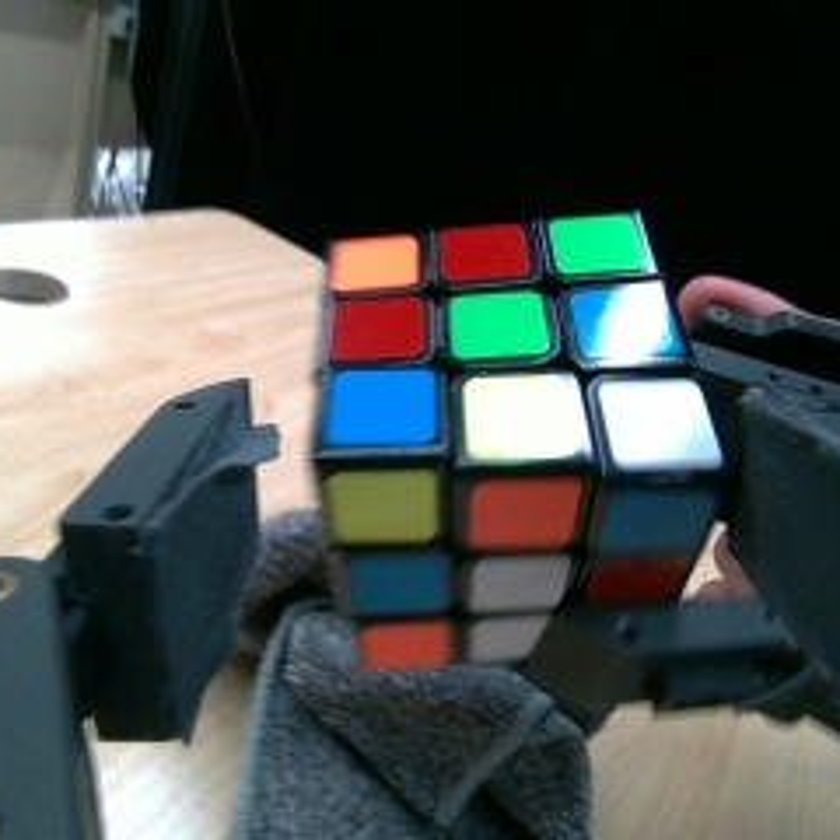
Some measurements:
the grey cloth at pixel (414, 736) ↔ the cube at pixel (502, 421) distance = 12.6 cm
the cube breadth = 5.8 cm
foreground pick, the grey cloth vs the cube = The cube
